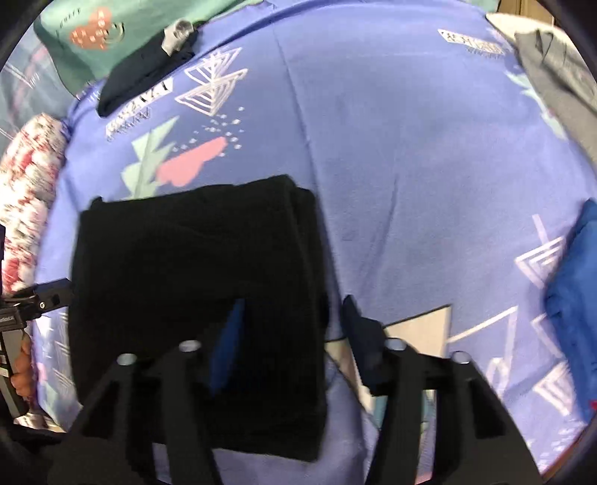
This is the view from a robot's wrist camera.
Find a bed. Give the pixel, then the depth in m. column 392, row 149, 0.16 m
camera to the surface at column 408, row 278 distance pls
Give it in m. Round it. Its depth is about 0.13 m.
